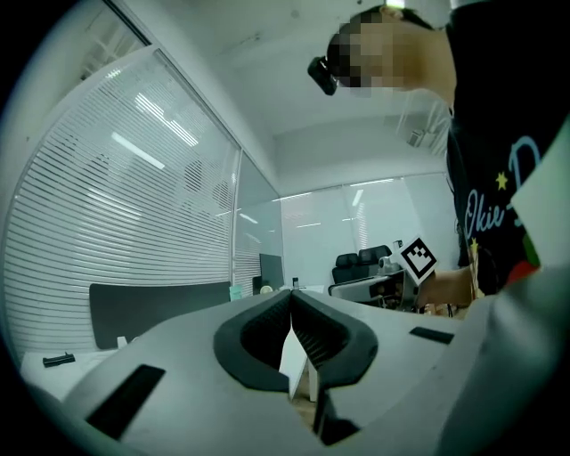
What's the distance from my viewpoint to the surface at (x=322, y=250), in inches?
80.5 in

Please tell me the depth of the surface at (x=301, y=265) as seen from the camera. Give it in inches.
81.5 in

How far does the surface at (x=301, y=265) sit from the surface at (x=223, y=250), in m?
1.392 m

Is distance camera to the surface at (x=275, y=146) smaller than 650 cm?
yes

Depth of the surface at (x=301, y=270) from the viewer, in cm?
205.4 cm

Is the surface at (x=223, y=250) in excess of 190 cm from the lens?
no

